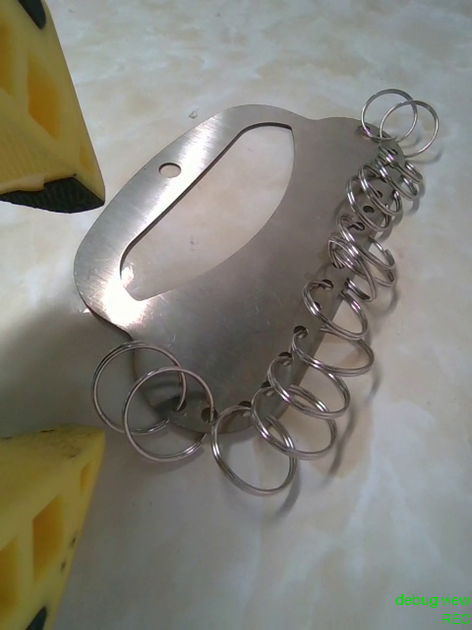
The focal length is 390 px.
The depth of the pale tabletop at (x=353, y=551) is four inches.
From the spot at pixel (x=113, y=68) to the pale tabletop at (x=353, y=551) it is eight inches.
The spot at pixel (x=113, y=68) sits seven inches from the camera.
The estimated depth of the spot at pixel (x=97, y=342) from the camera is four inches.
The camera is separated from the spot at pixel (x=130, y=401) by four inches.
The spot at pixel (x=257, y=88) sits seven inches from the camera.
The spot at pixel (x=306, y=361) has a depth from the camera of four inches.
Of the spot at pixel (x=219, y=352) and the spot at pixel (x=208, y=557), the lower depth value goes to the spot at pixel (x=208, y=557).
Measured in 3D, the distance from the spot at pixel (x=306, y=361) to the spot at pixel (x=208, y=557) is two inches.
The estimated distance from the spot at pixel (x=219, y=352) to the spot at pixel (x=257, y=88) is five inches.
